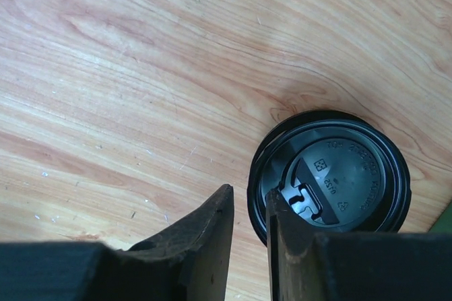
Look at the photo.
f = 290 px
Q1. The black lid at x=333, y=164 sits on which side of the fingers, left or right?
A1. Pretty sure it's right.

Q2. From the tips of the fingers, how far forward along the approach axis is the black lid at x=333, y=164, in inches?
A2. Approximately 0.8 inches.

